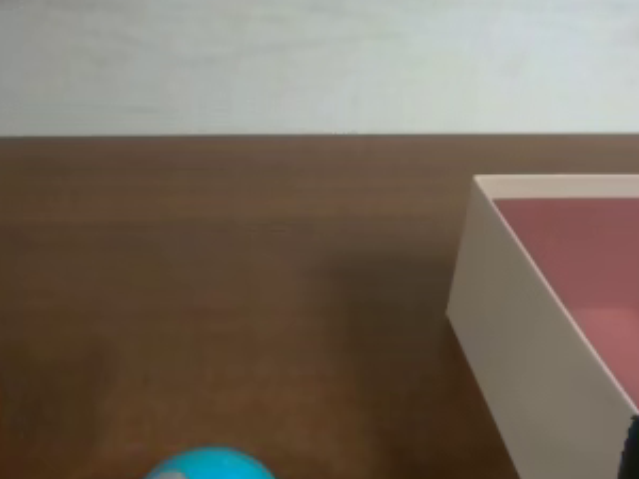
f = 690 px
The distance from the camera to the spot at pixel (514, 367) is 318 millimeters.
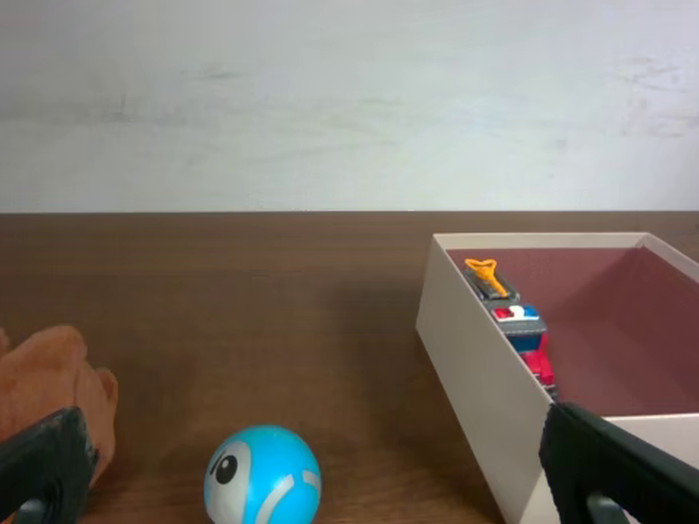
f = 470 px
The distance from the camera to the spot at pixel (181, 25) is 494 millimeters.
